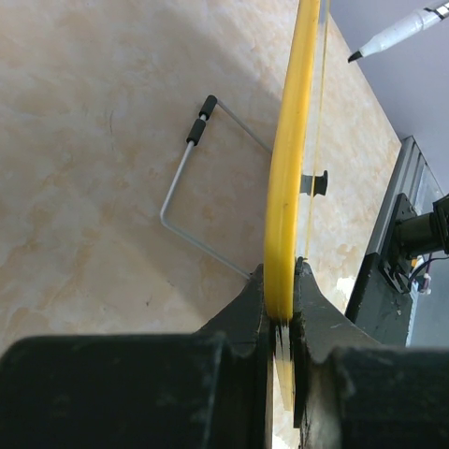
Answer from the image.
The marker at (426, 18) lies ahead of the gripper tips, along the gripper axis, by 9.4 centimeters.
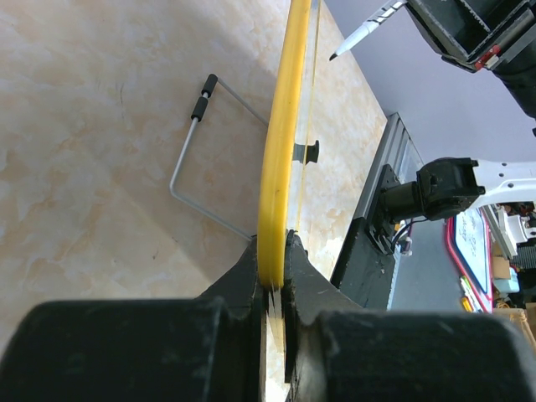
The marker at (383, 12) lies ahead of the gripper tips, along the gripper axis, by 19.1 centimeters.
